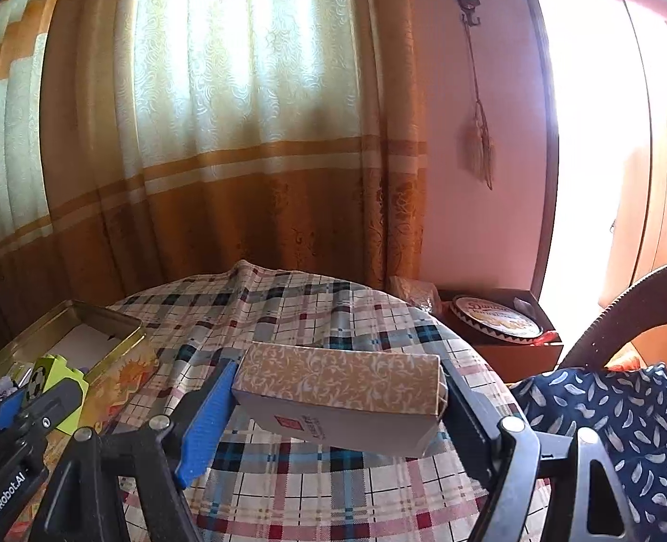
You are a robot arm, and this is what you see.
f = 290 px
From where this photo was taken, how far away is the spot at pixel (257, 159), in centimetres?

57.6

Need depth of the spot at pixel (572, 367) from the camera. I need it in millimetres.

263

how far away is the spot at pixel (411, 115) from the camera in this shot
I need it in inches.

19.2

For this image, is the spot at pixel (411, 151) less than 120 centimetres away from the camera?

Yes

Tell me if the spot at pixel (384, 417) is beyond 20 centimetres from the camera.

No

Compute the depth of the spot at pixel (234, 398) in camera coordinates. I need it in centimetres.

10.1

